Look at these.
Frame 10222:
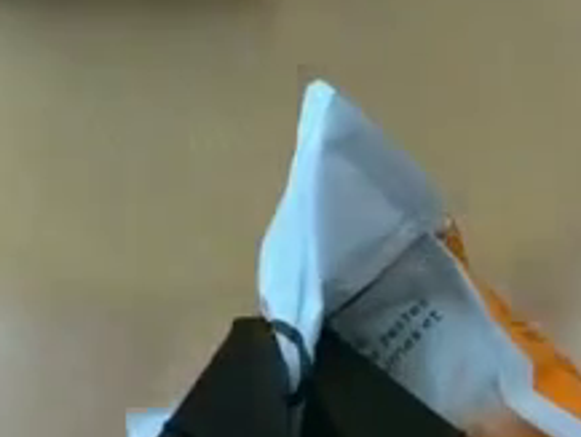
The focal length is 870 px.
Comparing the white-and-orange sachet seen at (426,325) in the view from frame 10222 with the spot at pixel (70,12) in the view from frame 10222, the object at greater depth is the spot at pixel (70,12) in the view from frame 10222.
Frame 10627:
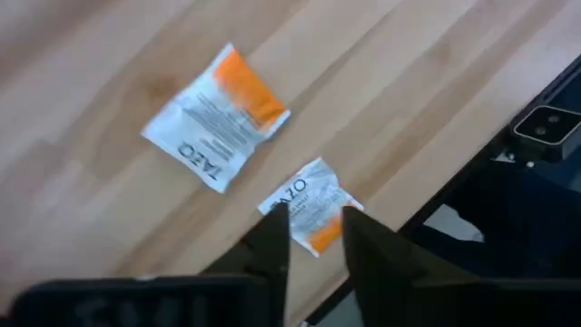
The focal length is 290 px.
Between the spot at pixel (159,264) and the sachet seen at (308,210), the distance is five inches.
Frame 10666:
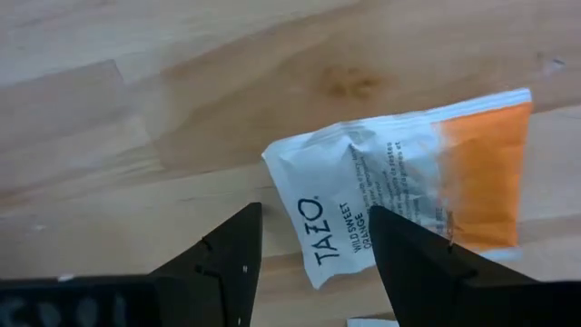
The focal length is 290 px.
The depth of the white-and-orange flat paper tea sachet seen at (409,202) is four inches.
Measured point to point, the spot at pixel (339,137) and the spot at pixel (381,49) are one inch apart.
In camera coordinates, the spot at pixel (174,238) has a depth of five inches.
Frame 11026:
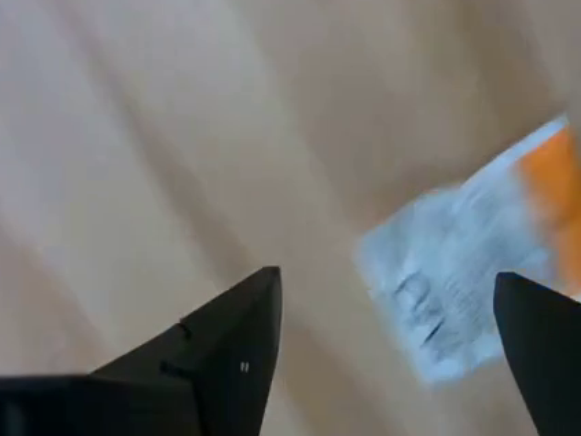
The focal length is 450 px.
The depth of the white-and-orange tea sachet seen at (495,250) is six inches.
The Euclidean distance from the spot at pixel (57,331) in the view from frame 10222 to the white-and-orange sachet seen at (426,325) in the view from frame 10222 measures five inches.
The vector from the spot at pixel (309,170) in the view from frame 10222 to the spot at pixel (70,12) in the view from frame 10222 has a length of five inches.
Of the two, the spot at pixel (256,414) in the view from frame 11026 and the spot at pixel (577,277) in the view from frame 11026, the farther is the spot at pixel (577,277) in the view from frame 11026.
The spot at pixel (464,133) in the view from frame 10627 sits twelve inches from the camera.
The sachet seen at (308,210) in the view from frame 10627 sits ten inches from the camera.
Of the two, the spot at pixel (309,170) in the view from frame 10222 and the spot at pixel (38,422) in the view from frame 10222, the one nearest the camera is the spot at pixel (309,170) in the view from frame 10222.
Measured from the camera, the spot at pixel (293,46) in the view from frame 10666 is three inches away.
